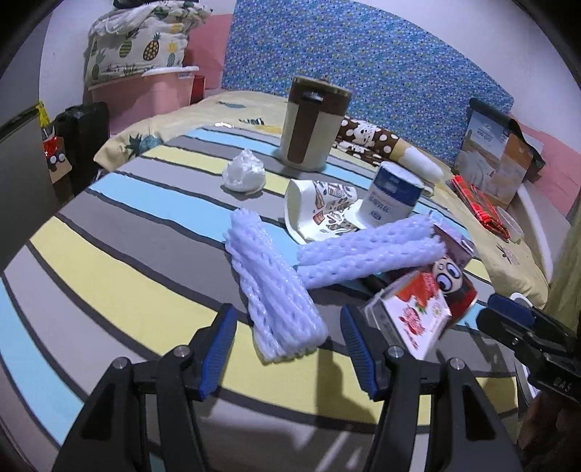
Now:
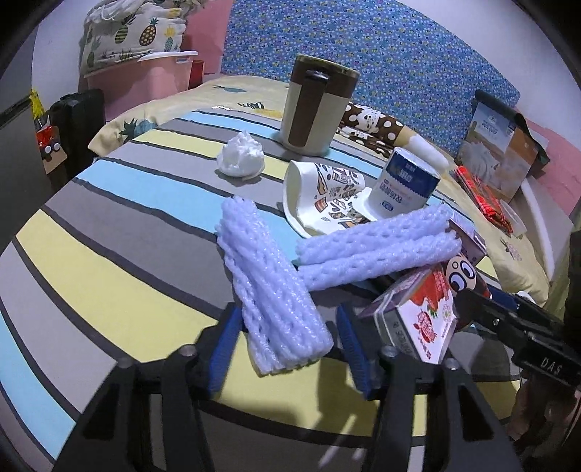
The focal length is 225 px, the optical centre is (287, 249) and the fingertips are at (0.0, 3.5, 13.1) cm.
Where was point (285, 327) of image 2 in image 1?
[288, 316]
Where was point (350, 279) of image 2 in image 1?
[342, 278]
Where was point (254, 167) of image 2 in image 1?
[256, 183]
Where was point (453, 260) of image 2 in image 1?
[439, 262]
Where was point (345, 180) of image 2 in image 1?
[340, 195]
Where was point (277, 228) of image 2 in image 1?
[279, 238]
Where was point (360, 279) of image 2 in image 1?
[351, 278]
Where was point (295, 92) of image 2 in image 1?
[293, 111]
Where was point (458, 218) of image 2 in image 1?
[445, 224]
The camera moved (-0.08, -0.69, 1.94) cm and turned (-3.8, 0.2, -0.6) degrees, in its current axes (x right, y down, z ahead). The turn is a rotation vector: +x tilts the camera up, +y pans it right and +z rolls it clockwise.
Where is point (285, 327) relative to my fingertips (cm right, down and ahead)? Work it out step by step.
In image 1: (288, 316)
Lens distortion: small
Corrected for the turn = (288, 316) rotated by (3.8, -0.2, 0.6) degrees = (287, 300)
Shift in y = 300 - 327 = -27 px
Pixels from centre = 300 - 249 = 51 px
Depth = (focal length · move down - pixels from centre · move ahead) / shift = (225 · (-0.69) - 51 · 1.94) / (-27) = (-155.25 - 98.94) / (-27) = -254.19 / (-27) = 9.4 cm
Right of the camera = (x - centre x) · depth / focal length = (285 - 287) · 9.4 / 225 = -0.1 cm
Down from the camera = (y - centre y) · depth / focal length = (327 - 249) · 9.4 / 225 = 3.3 cm
From the fingertips = (right, down, depth) - fingertips = (-0.1, 3.3, 9.4) - (0.0, 3.5, 13.1) = (-0.1, -0.2, -3.7) cm
Between the fingers? maybe
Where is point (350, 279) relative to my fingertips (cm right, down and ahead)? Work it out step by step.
In image 1: (342, 278)
Lens distortion: small
Corrected for the turn = (342, 278) rotated by (3.8, -0.2, 0.6) degrees = (341, 263)
Shift in y = 263 - 279 = -16 px
Pixels from centre = 263 - 249 = 14 px
Depth = (focal length · move down - pixels from centre · move ahead) / shift = (225 · (-0.69) - 14 · 1.94) / (-16) = (-155.25 - 27.16) / (-16) = -182.41 / (-16) = 11.4 cm
Right of the camera = (x - centre x) · depth / focal length = (350 - 287) · 11.4 / 225 = 3.2 cm
Down from the camera = (y - centre y) · depth / focal length = (279 - 249) · 11.4 / 225 = 1.5 cm
From the fingertips = (right, down, depth) - fingertips = (3.2, 1.5, 11.4) - (0.0, 3.5, 13.1) = (3.2, -2.0, -1.7) cm
Between the fingers? no
